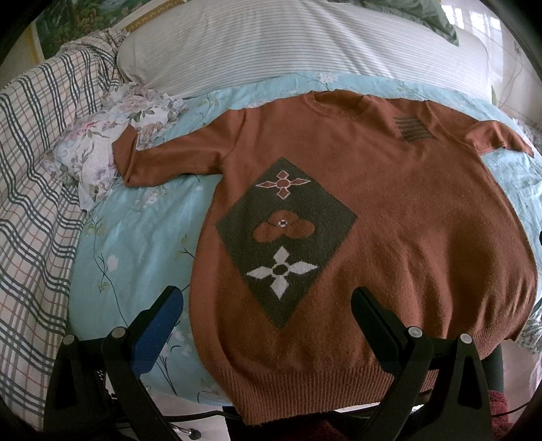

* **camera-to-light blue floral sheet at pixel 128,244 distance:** 0.288 m.
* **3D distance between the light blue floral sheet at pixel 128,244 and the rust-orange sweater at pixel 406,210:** 0.406 m.
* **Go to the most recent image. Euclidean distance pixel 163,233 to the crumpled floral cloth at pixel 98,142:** 0.360 m.
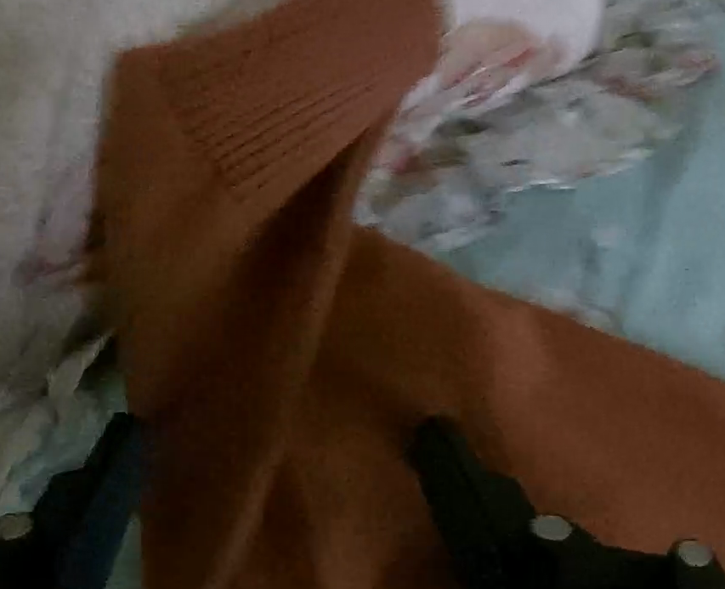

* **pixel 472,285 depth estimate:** 0.143 m.
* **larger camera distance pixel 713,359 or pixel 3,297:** Pixel 713,359.
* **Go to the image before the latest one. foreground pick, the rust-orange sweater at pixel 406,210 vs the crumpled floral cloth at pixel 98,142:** The rust-orange sweater.
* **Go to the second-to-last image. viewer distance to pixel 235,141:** 0.377 m.
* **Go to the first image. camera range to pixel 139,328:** 0.068 m.
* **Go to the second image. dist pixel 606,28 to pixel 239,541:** 0.242 m.
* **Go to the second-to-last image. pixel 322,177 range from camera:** 0.278 m.
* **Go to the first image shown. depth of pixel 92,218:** 0.354 m.
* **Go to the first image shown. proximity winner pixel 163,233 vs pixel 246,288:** Pixel 246,288.
